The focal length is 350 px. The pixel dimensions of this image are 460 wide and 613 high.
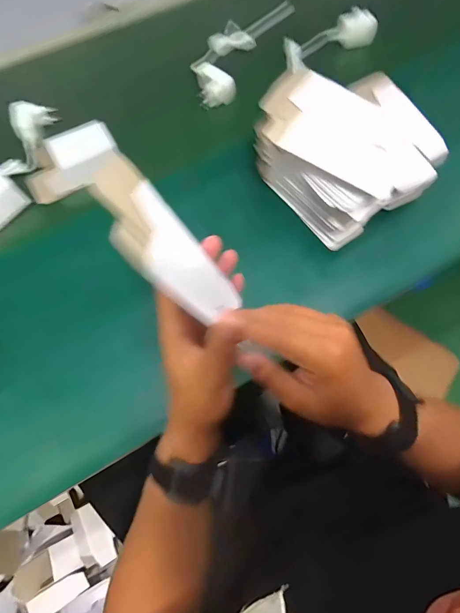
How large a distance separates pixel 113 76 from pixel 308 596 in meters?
0.795

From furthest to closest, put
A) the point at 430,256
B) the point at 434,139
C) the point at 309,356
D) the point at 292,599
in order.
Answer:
1. the point at 430,256
2. the point at 434,139
3. the point at 292,599
4. the point at 309,356

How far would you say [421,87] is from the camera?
1.084 m

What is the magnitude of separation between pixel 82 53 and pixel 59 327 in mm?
485

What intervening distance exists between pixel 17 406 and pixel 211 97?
0.592 m

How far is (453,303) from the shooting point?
1.213 metres

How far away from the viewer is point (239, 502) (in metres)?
0.326

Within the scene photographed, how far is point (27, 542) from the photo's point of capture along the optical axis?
29.57 inches

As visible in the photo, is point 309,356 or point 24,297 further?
point 24,297

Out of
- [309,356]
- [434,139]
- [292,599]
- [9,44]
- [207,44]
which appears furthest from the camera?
[9,44]

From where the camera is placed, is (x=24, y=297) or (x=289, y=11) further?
(x=289, y=11)

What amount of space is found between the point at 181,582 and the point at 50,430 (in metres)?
0.323

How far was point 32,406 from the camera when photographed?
0.534 metres

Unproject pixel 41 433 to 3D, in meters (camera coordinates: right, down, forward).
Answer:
(-0.283, 0.191, 0.526)

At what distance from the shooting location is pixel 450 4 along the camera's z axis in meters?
0.918

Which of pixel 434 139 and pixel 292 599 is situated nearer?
pixel 292 599

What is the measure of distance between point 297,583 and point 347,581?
0.042 meters

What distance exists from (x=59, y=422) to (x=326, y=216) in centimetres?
50.6

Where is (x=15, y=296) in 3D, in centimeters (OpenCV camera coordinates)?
(-34.6, -1.6, 56.6)

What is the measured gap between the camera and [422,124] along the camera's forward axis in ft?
1.649

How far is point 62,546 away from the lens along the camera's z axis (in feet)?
2.362

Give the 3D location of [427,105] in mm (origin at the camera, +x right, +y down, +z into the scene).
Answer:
(636, -650, 1129)

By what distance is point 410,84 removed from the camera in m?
1.088
